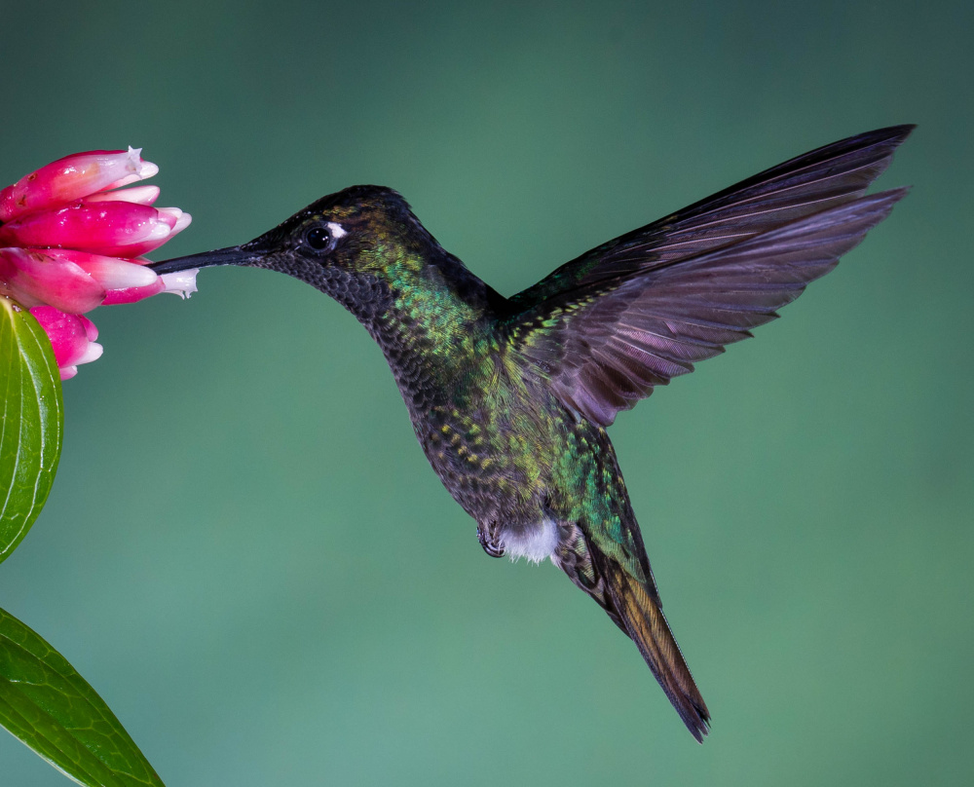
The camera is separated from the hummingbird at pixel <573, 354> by 24.3 centimeters.
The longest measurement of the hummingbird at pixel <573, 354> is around 11.5 centimeters.
